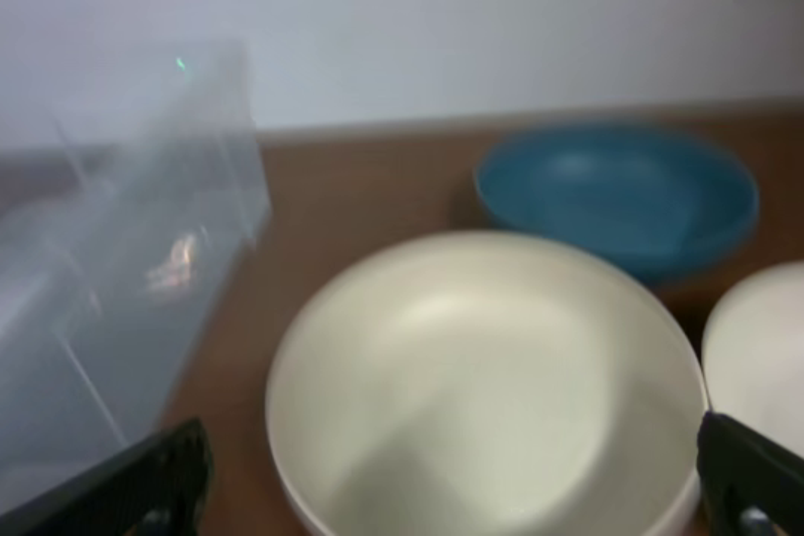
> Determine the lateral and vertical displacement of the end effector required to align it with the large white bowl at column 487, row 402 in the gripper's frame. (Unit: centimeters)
Right by 2.4 centimeters / down by 10.9 centimeters.
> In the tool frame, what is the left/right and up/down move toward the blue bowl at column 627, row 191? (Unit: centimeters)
Right by 16.3 centimeters / down by 4.6 centimeters.
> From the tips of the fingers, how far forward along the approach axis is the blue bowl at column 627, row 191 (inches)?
About 13.7 inches.
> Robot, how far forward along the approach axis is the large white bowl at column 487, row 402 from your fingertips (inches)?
About 5.6 inches.
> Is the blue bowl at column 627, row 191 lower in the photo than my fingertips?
No.
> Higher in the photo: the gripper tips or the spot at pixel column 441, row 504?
The gripper tips.
